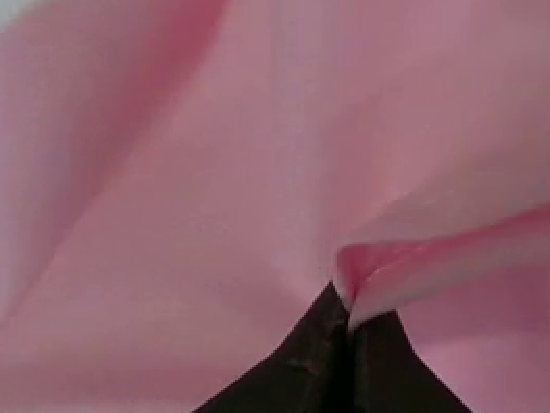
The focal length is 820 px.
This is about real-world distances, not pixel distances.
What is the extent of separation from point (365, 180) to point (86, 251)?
0.083 m

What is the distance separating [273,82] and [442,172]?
4.9 centimetres

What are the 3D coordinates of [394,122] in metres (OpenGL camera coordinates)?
(0.028, 0.019, -0.187)

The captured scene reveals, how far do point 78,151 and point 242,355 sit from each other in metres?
0.069

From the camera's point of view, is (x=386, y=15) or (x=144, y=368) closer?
(x=386, y=15)

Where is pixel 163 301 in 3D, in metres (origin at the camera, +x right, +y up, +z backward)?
(-0.028, -0.025, -0.219)

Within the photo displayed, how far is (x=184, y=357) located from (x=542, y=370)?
0.300ft

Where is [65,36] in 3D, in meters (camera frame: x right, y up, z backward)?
(-0.054, 0.044, -0.221)

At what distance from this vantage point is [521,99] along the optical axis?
17.4cm

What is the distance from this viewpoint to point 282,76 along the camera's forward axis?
0.655 ft

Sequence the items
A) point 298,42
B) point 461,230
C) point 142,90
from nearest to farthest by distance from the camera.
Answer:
point 461,230 → point 298,42 → point 142,90

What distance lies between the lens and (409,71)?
0.185 metres

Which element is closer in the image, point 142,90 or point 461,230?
point 461,230

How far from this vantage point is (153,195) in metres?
0.220

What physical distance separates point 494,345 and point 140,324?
9.3cm

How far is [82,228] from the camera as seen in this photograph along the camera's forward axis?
0.752 ft

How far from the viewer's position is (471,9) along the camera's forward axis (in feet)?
0.586

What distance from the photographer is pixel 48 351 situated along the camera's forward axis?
9.21 inches

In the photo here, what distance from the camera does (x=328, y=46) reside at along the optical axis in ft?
0.630

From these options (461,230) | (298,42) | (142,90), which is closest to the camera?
(461,230)

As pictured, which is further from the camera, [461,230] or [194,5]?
[194,5]

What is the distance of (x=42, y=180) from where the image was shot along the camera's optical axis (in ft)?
0.749

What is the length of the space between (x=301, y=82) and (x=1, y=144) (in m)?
0.088
